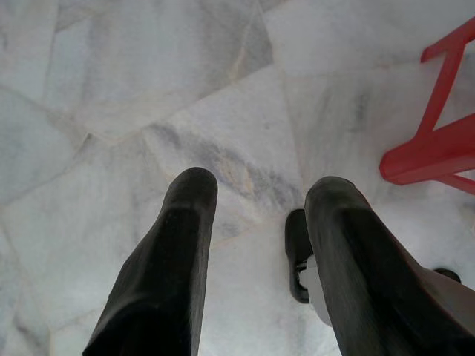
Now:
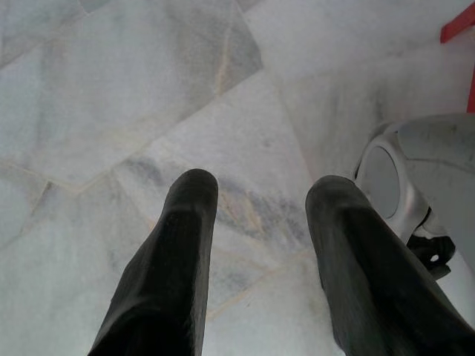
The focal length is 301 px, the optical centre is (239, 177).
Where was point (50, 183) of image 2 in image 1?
[90, 134]
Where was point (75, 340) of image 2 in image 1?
[101, 257]
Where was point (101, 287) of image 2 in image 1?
[124, 220]
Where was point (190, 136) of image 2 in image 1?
[206, 112]
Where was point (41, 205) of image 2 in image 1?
[82, 151]
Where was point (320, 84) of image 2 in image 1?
[316, 84]
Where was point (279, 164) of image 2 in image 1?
[274, 144]
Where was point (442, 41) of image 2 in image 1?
[421, 61]
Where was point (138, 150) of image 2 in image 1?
[163, 117]
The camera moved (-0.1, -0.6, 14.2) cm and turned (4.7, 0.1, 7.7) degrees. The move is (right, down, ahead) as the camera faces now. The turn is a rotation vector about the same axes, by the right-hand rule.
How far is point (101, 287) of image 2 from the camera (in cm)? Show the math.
Match in image 1: (124, 220)
Lens distortion: small
With the camera's turn undone = (124, 220) rotated by (-4.7, -0.1, -7.7) degrees = (130, 261)
Parallax in x = 130 - 101 = 29 px
Pixels from centre = 130 - 239 = -109 px
Depth = (focal length * move right - pixels from centre * move ahead) / parallax = (301 * (-0.1) - (-109) * 14.2) / 29 = (-30.1 - (-1547.8)) / 29 = 1517.7 / 29 = 52.3 cm
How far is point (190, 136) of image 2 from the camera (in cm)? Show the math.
Match in image 1: (206, 112)
Lens distortion: small
With the camera's turn undone = (206, 112) rotated by (-4.7, -0.1, -7.7) degrees = (199, 142)
Parallax in x = 199 - 190 = 9 px, too small to triangulate
Depth by eye ~ 55.8 cm
